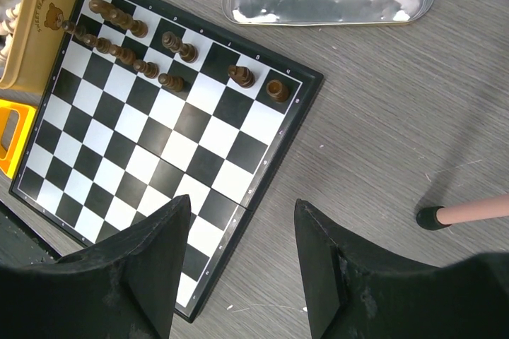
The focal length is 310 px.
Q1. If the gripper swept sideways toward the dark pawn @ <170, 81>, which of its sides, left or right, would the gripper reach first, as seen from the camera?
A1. right

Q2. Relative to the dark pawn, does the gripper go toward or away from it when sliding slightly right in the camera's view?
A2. away from

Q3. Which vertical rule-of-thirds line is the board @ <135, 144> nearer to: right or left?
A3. left

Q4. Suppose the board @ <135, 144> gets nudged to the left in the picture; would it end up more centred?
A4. no

